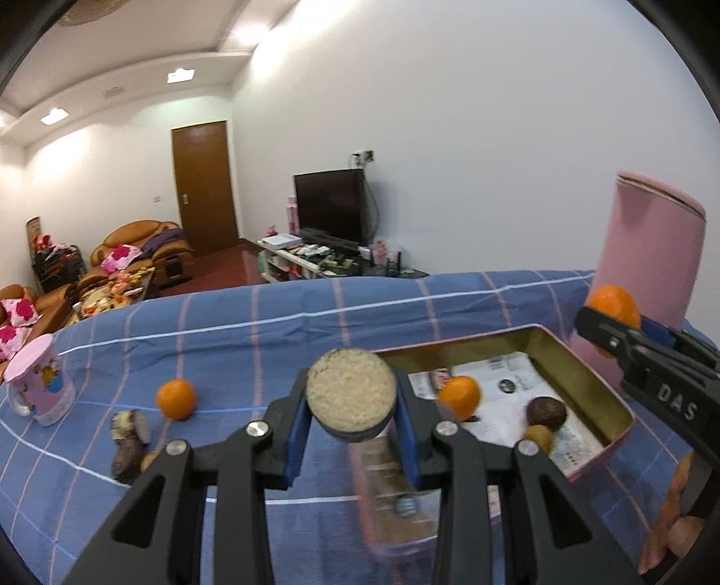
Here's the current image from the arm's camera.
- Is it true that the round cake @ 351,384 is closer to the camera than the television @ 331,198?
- yes
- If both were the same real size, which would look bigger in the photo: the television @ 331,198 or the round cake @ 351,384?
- the round cake
